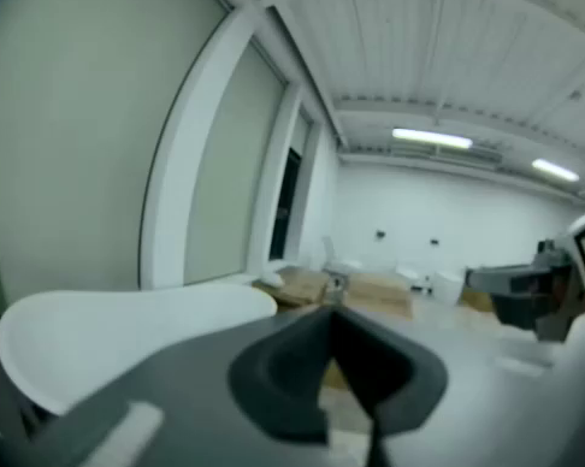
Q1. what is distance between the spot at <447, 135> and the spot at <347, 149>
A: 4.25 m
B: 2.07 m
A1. B

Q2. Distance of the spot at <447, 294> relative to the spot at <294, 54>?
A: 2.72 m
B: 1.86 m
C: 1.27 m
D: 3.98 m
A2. D

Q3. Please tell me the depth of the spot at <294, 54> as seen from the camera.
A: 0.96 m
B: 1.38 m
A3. B

